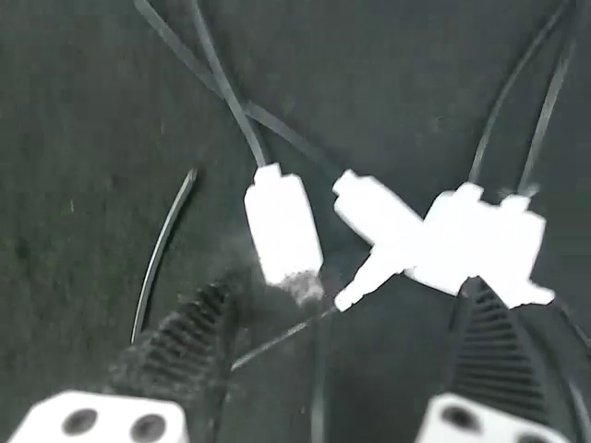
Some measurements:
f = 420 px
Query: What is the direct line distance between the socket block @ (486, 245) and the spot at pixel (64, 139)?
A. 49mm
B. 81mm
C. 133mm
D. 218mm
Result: D
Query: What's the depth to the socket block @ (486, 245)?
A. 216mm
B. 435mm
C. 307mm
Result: A
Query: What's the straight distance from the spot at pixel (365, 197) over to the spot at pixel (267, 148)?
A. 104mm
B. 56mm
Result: B
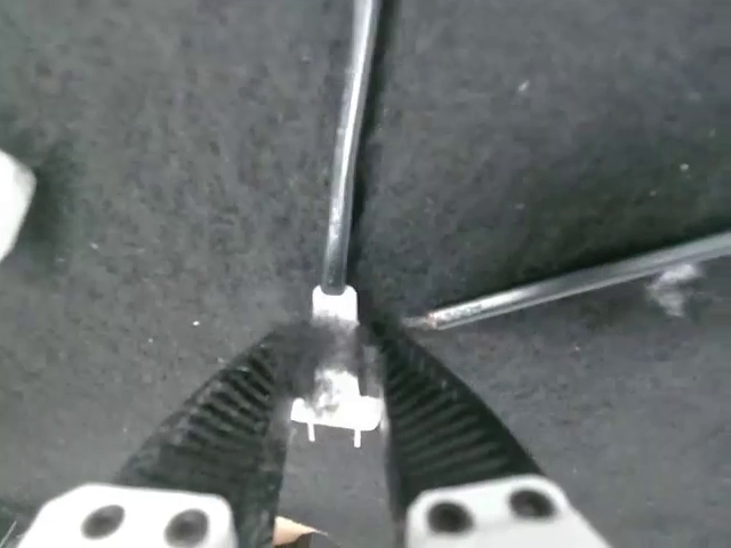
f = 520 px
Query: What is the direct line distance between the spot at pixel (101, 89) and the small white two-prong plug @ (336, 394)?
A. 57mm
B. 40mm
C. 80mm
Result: C
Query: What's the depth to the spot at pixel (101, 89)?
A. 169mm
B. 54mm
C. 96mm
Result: C
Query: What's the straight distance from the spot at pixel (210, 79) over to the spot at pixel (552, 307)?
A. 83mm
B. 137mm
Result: A
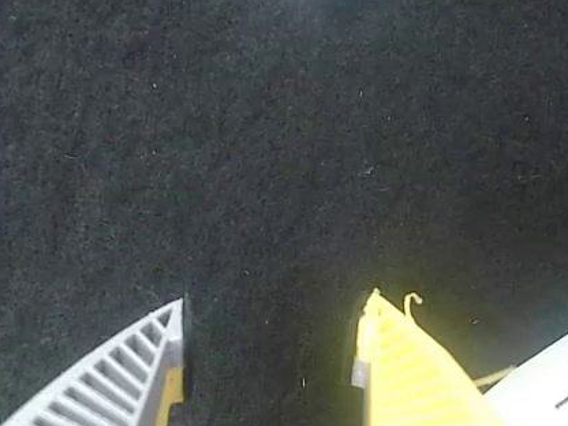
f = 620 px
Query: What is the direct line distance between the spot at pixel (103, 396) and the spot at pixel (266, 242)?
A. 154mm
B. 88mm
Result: B
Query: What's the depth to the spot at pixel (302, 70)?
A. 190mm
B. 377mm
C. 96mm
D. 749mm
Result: A
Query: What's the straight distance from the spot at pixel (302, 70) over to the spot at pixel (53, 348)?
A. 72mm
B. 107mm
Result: B
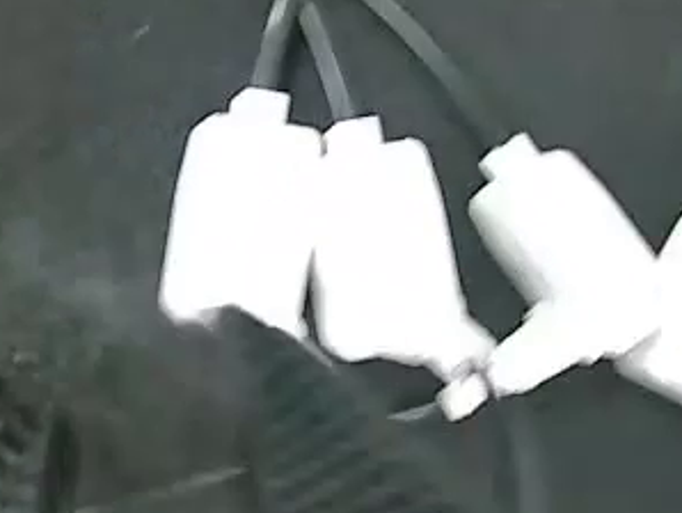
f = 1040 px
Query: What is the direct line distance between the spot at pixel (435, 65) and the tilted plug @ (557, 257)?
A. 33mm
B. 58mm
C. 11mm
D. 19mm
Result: B
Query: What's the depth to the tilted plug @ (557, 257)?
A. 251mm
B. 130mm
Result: A
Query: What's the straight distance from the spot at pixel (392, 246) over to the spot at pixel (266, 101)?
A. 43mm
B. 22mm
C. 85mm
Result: A
